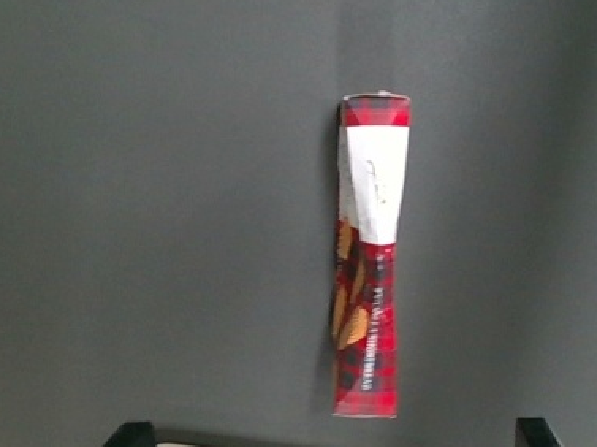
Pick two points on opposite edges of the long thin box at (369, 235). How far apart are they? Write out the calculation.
Real size ~ 21.4 cm
Endpoints: (361, 418), (376, 93)
Apparent size = sqrt((376 - 361)**2 + (418 - 93)**2) = 325 px
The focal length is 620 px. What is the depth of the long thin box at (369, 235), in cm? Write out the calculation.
Depth = focal length * real size / apparent size = 620 * 21.4 / 325 = 40.8 cm
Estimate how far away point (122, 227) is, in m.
0.482
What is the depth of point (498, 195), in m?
0.496
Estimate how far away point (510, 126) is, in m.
0.488
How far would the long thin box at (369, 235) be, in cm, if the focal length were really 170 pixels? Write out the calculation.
Depth = focal length * real size / apparent size = 170 * 21.4 / 325 = 11.2 cm
